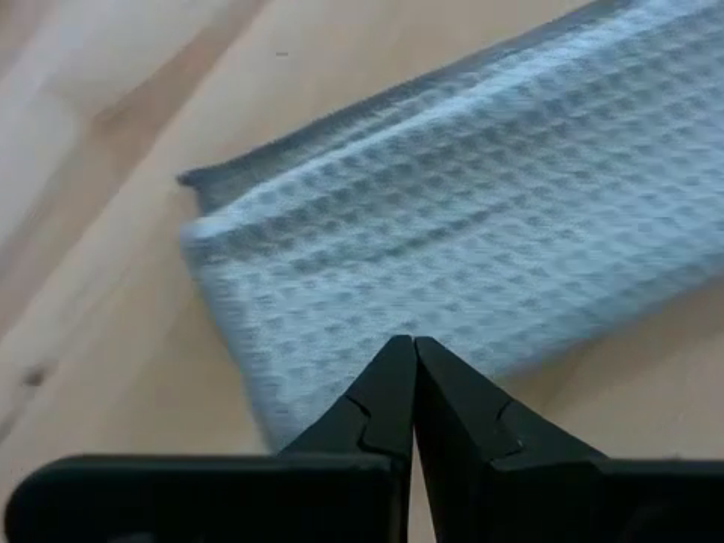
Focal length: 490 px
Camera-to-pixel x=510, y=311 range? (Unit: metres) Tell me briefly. Along the camera's viewing axis, pixel x=510, y=311 is 0.151 meters out.
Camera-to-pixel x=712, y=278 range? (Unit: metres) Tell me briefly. Along the camera's viewing axis, pixel x=712, y=278 is 0.152 meters out.
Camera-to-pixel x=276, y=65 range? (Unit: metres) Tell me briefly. Along the camera's viewing axis, pixel x=276, y=65 is 0.170 meters out.
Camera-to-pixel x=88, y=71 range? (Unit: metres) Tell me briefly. Along the camera's viewing axis, pixel x=88, y=71 is 0.171 meters out.
